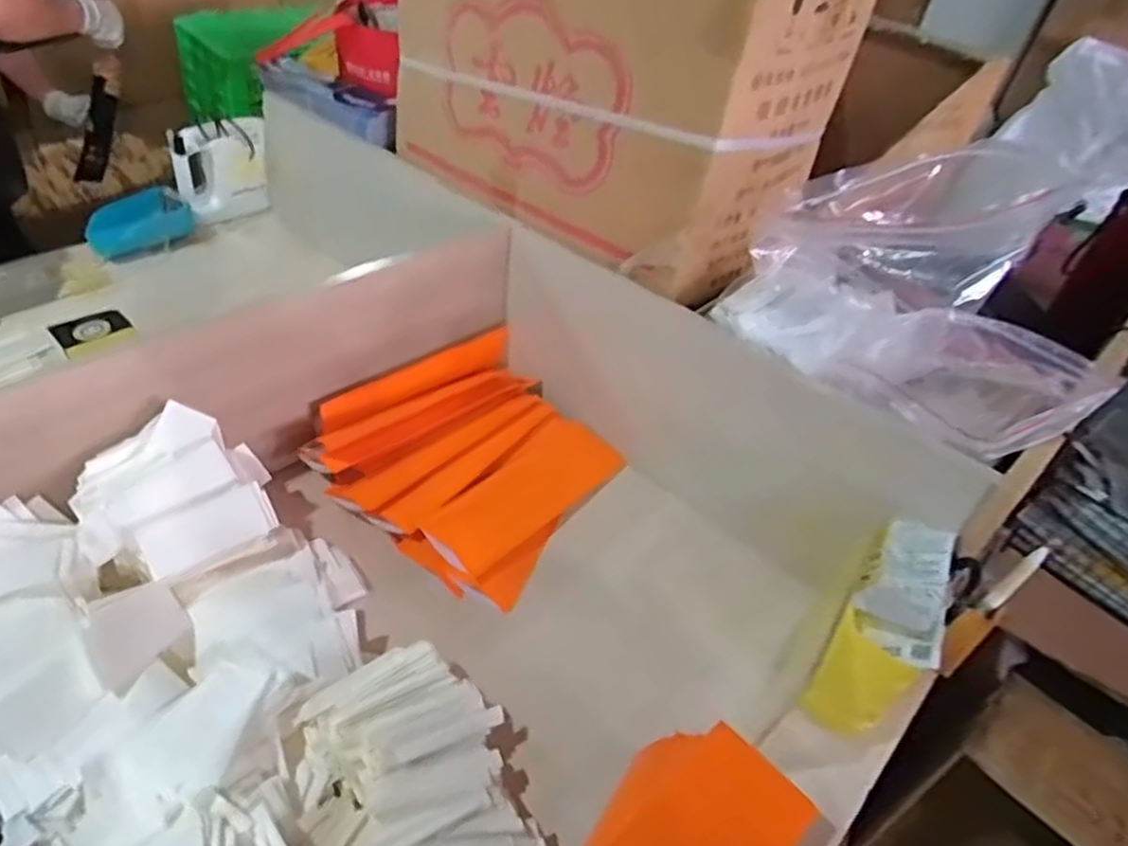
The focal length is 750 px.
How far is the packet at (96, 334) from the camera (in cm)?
89.1
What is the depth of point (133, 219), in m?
1.12
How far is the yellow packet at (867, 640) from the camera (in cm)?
61.9
